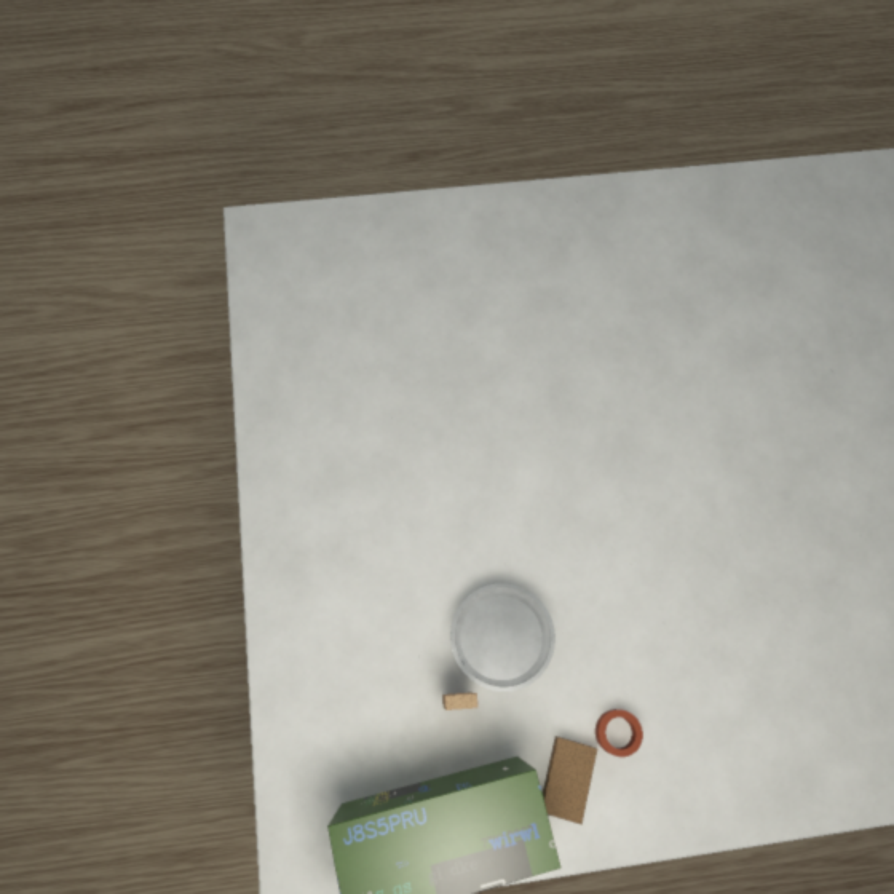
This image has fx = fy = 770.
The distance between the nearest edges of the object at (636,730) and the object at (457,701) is 13.5 cm.
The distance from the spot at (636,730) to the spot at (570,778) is 8.6 cm.
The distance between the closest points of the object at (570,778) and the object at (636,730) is 0.6 cm.
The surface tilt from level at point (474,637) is 0 degrees.
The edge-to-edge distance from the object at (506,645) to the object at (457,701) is 1.0 cm.
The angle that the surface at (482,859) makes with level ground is 0 degrees.
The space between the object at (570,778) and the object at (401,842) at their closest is 0.8 cm.
